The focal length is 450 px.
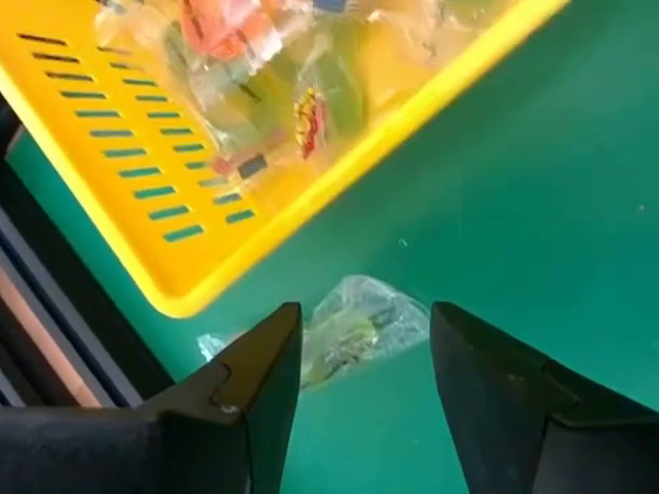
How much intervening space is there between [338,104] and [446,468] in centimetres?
12.5

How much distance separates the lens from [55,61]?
0.123 m

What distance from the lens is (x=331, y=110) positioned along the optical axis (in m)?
0.136

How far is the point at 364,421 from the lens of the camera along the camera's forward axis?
15.8 centimetres

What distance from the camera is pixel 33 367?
198 millimetres

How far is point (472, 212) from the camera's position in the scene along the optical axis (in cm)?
13.8

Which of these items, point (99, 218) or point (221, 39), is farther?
point (221, 39)

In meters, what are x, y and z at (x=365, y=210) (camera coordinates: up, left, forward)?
(0.012, -0.012, 0.148)

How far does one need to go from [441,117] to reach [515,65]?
0.024m

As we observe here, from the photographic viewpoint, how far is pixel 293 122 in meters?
0.139

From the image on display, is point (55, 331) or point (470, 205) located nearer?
point (470, 205)

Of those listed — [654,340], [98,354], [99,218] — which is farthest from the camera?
[98,354]

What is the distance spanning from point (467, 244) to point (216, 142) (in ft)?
0.285

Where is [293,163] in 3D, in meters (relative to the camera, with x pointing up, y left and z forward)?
(0.026, 0.012, 0.141)

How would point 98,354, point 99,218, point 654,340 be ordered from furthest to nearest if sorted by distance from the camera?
point 98,354 > point 654,340 > point 99,218

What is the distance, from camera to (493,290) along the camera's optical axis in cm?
13.9

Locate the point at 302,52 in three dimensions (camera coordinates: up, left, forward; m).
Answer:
(0.058, 0.008, 0.133)

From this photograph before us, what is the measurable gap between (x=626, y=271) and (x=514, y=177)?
4.0cm

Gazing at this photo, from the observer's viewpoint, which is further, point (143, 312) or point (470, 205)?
point (143, 312)

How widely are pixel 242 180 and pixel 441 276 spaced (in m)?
0.071

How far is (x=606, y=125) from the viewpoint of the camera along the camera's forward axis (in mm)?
124

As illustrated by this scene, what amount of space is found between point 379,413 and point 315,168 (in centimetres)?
8.7

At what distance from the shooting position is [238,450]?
0.055m
